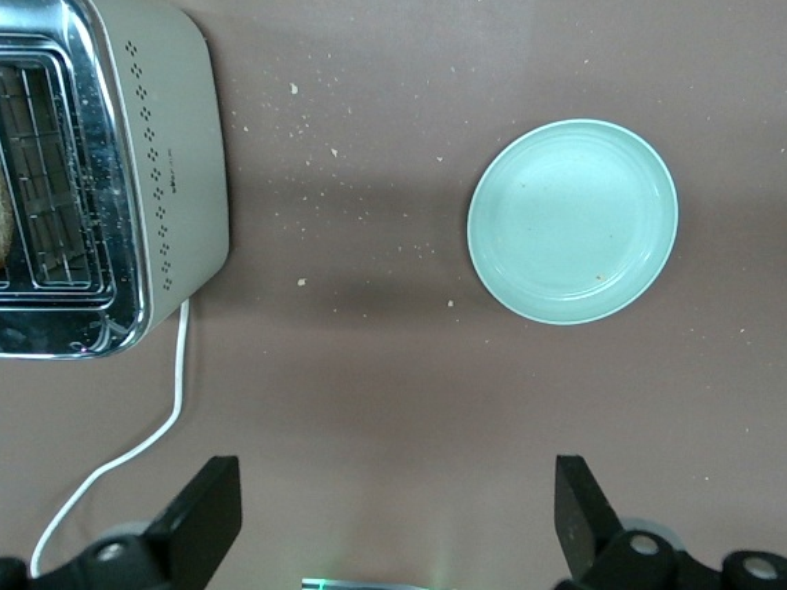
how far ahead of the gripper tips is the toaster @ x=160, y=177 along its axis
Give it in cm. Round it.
21 cm

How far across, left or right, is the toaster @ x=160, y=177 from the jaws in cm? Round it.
left 18 cm

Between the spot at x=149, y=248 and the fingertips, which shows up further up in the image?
the spot at x=149, y=248

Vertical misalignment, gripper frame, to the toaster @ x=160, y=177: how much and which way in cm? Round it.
up 10 cm

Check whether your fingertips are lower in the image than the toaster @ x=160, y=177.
yes

